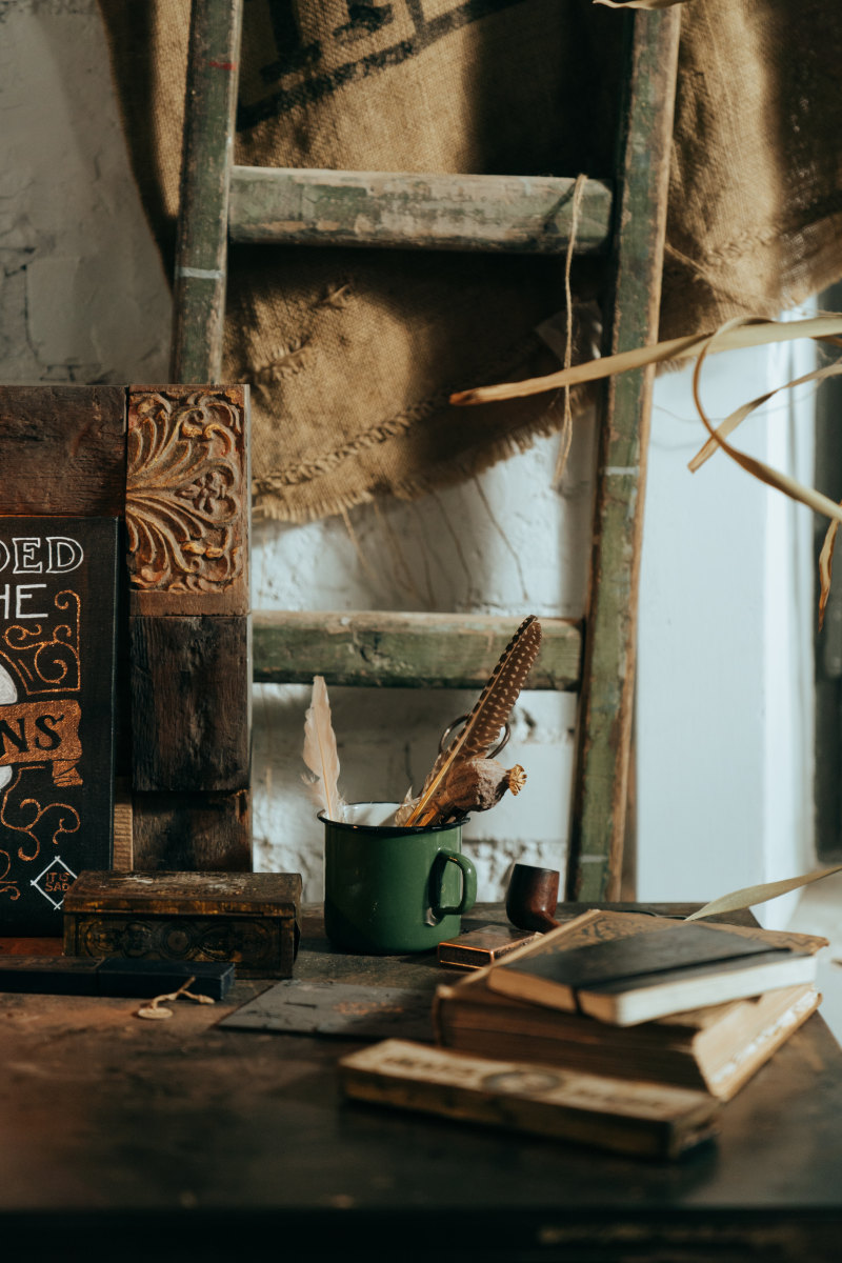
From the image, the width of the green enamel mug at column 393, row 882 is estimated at 8 centimetres.
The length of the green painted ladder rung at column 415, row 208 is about 27 centimetres.
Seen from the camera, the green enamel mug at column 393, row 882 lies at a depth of 97 centimetres.
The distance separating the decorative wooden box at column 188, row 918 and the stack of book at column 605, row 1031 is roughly 27 centimetres.
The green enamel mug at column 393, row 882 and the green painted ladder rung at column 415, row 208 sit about 49 centimetres from each other.
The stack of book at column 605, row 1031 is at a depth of 78 centimetres.
